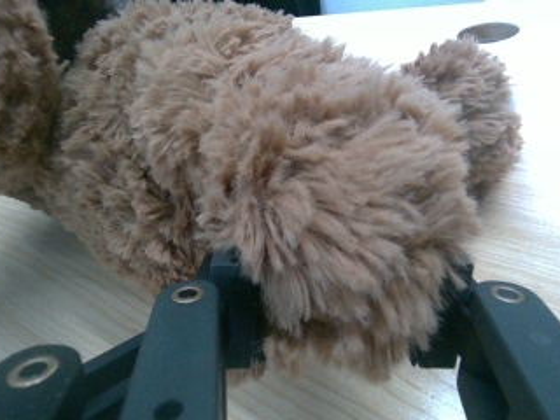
### Next, the distance between the spot at [335, 209] and the spot at [300, 198]. [m] Format: JSON
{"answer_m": 0.007}

### Say the depth of the spot at [182, 210]. [m] Format: JSON
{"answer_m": 0.098}

### From where the camera stands, is the spot at [422, 170] or the spot at [41, 130] closer? Format: JSON
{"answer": "spot at [422, 170]"}

